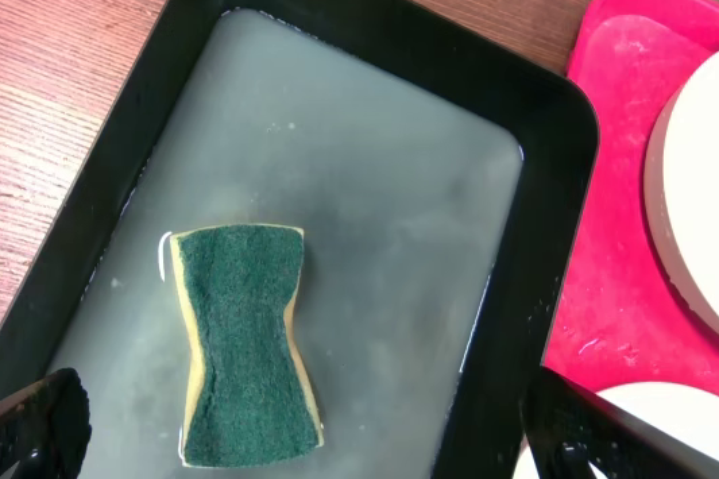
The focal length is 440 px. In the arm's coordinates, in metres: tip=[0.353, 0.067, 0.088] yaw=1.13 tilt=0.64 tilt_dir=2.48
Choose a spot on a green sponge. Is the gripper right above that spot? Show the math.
Green sponge: at (252, 420)
Spot straight below the gripper: (271, 356)
Offset right in the picture ≈ -0.007 m
Offset up in the picture ≈ -0.022 m
Picture right, in the arm's axes = (cos(yaw), sin(yaw)) = (cos(1.13), sin(1.13)) = (0.427, 0.904)
Picture up, in the arm's axes = (-sin(yaw), cos(yaw)) = (-0.904, 0.427)
Move = offset right × picture right + offset up × picture up = -0.007 × (0.427, 0.904) + (-0.022) × (-0.904, 0.427) = (0.017, -0.016) m
New position = tip + move = (0.353, 0.067) + (0.017, -0.016) = (0.370, 0.051) m
Length of the move = √(0.017² + (-0.016)²) = 0.023 m
Lined up (within 0.02 m)? 0.023 ≥ 0.02, so no
